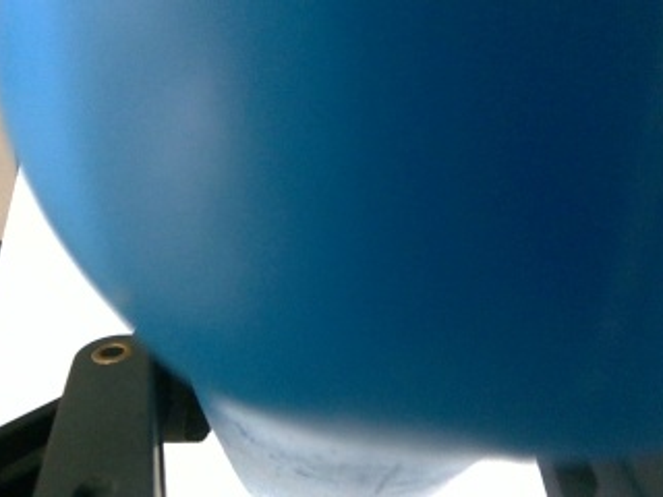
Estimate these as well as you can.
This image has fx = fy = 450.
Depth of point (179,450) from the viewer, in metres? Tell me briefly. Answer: The distance from the camera to point (179,450) is 0.218 m.
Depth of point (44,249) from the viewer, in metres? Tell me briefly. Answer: The distance from the camera to point (44,249) is 0.266 m.
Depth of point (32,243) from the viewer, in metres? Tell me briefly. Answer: The distance from the camera to point (32,243) is 0.267 m.
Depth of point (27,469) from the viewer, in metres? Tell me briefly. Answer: The distance from the camera to point (27,469) is 0.065 m.
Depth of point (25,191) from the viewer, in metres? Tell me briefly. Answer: The distance from the camera to point (25,191) is 0.285 m.
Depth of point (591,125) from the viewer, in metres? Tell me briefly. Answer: The distance from the camera to point (591,125) is 0.036 m.
